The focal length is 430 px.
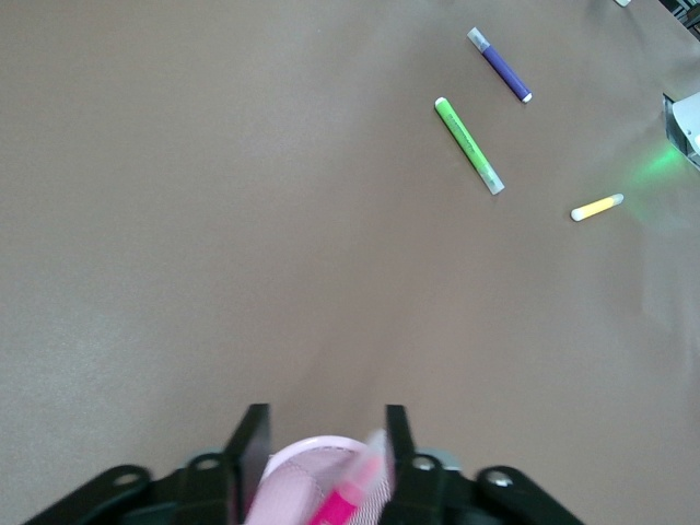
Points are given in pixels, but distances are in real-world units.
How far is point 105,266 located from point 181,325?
0.06 metres

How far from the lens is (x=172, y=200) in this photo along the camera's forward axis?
308 millimetres

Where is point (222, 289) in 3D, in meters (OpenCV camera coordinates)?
(-0.092, 0.016, 0.299)

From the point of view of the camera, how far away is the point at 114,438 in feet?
0.77

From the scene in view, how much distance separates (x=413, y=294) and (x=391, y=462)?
0.25m

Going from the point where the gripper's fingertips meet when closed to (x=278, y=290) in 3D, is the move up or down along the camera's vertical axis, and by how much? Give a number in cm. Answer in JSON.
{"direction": "up", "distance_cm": 4.5}

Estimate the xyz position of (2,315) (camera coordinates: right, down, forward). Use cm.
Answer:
(-19.6, 2.7, 23.5)

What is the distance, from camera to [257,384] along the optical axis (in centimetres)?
28.3

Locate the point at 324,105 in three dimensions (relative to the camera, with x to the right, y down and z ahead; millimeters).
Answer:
(-29, -161, 422)

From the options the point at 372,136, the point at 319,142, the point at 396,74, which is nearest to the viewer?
the point at 319,142

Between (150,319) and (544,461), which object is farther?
(544,461)

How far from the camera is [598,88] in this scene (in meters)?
0.77

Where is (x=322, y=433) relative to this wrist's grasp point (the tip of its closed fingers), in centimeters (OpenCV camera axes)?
(-1.1, 5.1, 12.4)

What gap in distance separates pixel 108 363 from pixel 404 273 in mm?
236

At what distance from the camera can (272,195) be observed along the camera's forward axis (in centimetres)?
35.0

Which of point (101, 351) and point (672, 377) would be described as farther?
point (672, 377)

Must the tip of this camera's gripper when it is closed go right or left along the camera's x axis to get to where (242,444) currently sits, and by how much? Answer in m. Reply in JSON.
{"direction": "left", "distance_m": 0.024}

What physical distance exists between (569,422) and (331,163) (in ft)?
1.08

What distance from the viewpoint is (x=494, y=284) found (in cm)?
42.7

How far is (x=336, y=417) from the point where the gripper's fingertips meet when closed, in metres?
0.14

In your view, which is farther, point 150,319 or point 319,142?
point 319,142

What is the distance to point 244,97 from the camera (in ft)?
1.24

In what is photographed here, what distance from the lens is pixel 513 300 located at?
1.412 ft

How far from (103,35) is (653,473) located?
64.2 cm

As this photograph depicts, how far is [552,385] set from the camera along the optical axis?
1.331ft

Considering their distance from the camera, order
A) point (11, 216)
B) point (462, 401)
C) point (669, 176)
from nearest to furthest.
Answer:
point (11, 216)
point (462, 401)
point (669, 176)

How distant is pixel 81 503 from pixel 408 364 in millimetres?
268
